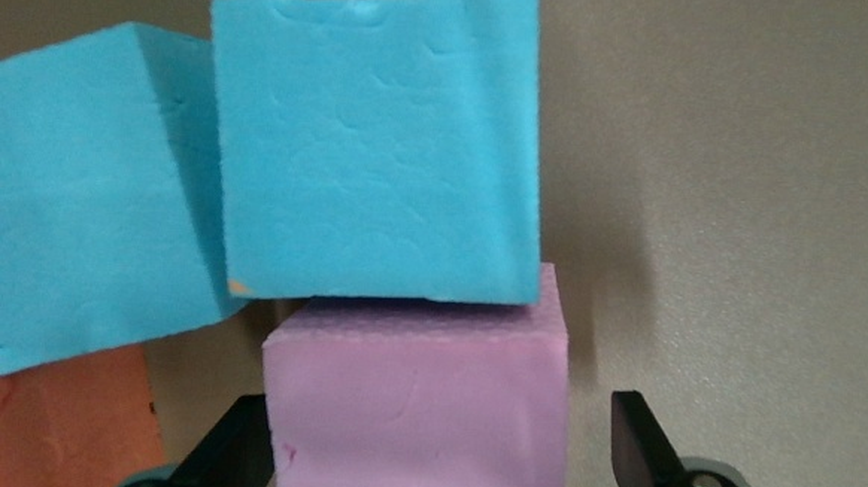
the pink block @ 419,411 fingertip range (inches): 2.1
